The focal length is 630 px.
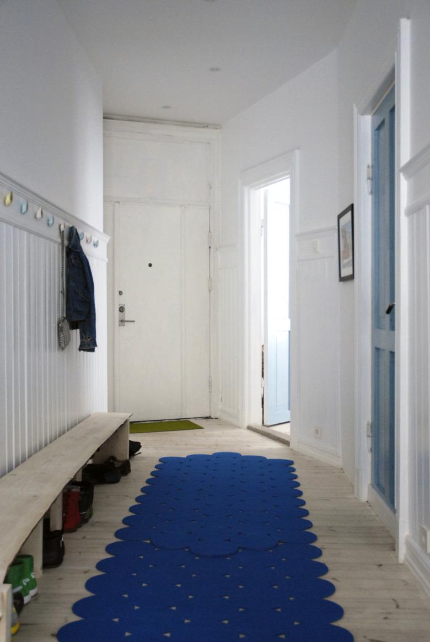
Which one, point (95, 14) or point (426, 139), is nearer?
point (426, 139)

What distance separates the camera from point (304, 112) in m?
4.94

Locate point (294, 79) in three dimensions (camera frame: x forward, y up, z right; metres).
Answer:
(5.09, 1.95, 0.64)

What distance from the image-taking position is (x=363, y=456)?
3646mm

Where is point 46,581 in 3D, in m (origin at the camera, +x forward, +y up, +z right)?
(2.53, -1.05, -0.68)

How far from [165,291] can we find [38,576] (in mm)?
3943

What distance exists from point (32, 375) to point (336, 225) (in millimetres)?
2344

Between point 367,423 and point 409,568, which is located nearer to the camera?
point 409,568

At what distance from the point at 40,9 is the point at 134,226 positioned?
284cm

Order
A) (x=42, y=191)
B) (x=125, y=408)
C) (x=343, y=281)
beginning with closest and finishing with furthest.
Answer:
1. (x=42, y=191)
2. (x=343, y=281)
3. (x=125, y=408)

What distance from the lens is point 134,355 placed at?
242 inches

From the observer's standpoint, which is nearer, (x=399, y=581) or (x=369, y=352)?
(x=399, y=581)

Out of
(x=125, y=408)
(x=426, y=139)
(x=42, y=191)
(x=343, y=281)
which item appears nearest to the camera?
(x=426, y=139)

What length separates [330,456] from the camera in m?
4.52

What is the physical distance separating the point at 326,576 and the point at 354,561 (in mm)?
225

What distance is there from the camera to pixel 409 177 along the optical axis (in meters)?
2.64

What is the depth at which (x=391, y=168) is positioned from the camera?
3.18m

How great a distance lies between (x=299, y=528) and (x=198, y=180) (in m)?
4.14

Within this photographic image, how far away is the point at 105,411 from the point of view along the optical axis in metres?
4.93

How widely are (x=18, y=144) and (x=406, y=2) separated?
74.3 inches

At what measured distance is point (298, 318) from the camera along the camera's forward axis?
195 inches

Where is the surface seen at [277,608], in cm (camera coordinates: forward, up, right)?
(226, -103, 22)

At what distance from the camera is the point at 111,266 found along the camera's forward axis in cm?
607
